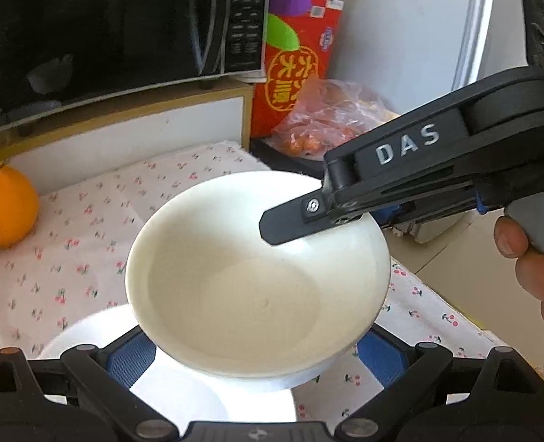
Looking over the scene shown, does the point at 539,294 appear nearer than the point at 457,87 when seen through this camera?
Yes

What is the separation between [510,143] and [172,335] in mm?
129

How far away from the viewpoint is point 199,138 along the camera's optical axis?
568 millimetres

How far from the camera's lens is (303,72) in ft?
2.504

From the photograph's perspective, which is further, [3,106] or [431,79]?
[431,79]

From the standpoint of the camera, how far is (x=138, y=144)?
497 mm

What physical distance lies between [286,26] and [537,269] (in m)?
0.564

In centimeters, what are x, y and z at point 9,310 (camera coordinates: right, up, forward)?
(-25.0, -8.1, 25.5)

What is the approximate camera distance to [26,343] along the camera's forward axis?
9.13 inches

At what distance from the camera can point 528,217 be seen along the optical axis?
11.0 cm

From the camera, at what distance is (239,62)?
0.489 m

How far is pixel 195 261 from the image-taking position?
167 mm

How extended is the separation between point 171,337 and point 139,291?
2.5cm

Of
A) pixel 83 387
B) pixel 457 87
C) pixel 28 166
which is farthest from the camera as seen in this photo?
pixel 457 87

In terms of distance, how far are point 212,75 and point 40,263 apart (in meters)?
0.345

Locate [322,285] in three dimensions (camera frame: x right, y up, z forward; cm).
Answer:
(2.4, -3.0, 16.0)

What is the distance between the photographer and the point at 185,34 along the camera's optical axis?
1.371ft

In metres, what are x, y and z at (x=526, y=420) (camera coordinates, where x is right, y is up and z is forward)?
(0.054, -0.040, 0.049)

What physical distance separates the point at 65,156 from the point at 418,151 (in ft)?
1.561

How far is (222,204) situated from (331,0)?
2.346 feet

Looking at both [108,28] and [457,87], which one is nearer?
[108,28]

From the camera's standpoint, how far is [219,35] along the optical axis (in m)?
0.440

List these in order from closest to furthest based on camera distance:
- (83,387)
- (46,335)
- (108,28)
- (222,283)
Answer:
(83,387)
(222,283)
(46,335)
(108,28)
